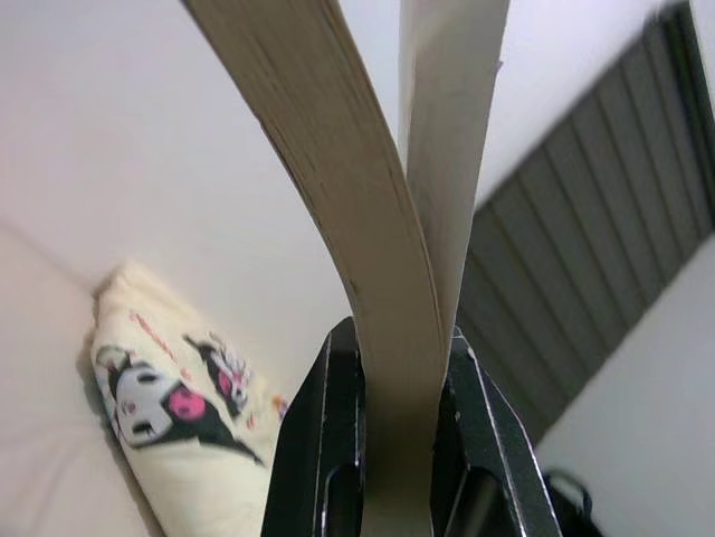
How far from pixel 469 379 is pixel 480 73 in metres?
0.048

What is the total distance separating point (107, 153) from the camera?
853mm

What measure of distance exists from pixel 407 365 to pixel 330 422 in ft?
0.048

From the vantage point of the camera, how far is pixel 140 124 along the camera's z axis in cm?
86.6

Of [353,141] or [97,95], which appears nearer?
[353,141]

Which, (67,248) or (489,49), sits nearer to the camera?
(489,49)

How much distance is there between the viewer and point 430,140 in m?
0.071

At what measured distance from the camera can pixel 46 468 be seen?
0.449 m

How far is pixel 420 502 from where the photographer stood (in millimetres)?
79

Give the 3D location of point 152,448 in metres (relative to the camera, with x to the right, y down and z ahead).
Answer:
(-0.257, 0.223, 0.558)

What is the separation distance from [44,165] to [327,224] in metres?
0.962

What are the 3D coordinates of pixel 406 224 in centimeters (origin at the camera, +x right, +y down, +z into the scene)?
(0.6, -0.6, 6.2)

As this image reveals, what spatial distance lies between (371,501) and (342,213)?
0.164 feet

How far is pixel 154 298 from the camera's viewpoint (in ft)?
3.066

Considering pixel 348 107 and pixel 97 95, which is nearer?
pixel 348 107

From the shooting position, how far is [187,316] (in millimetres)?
971

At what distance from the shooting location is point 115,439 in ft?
1.897

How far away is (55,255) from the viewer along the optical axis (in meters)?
0.849

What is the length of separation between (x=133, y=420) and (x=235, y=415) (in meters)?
0.268

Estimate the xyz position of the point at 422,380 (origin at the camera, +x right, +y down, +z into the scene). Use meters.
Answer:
(0.010, 0.018, 0.071)

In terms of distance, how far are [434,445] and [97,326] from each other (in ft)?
2.861
